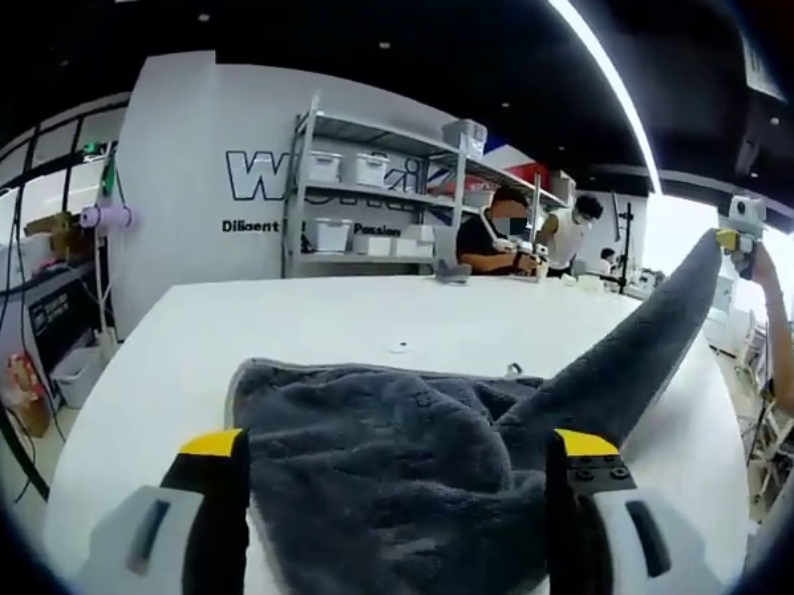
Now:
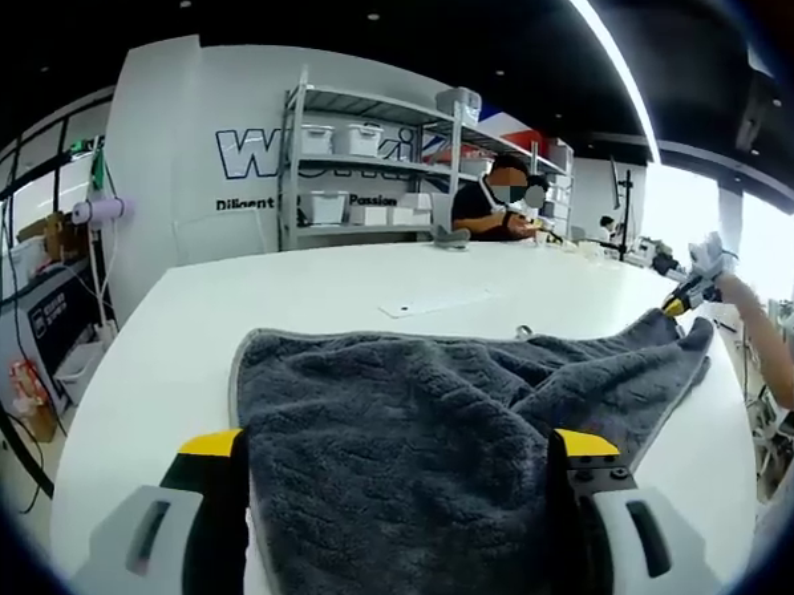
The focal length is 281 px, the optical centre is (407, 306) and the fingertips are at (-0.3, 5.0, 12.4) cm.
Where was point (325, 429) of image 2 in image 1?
[318, 456]
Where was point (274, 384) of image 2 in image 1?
[268, 412]
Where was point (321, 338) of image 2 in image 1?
[314, 368]
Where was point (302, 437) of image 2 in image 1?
[295, 462]
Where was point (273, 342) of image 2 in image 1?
[266, 371]
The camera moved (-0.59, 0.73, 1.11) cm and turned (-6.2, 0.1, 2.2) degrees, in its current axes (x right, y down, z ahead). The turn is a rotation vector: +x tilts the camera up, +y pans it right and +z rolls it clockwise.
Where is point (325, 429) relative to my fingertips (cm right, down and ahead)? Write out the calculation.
Match in image 1: (318, 456)
Lens distortion: too large to triangulate
Estimated depth ≈ 17.8 cm
Right of the camera ≈ -5.8 cm
Down from the camera ≈ 8.7 cm
Offset = (right, down, depth) - fingertips = (-5.8, 8.7, 17.8) - (-0.3, 5.0, 12.4) = (-5.5, 3.7, 5.4) cm
Between the fingers? no
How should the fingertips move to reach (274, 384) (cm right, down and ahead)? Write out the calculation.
Match in image 1: (268, 412)
Lens distortion: too large to triangulate
Estimated depth ≈ 21.7 cm
Right of the camera ≈ -11.6 cm
Down from the camera ≈ 6.8 cm
Offset = (right, down, depth) - fingertips = (-11.6, 6.8, 21.7) - (-0.3, 5.0, 12.4) = (-11.3, 1.8, 9.3) cm
Between the fingers? no
